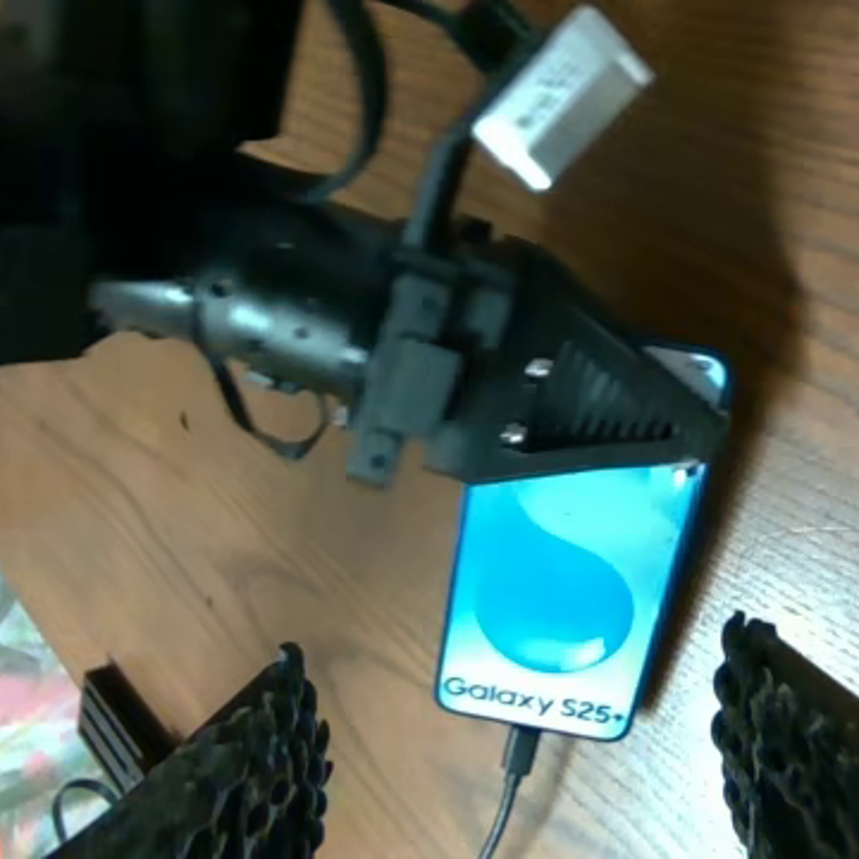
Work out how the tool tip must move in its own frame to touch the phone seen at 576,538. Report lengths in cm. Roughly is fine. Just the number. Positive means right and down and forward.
3, 7, 15
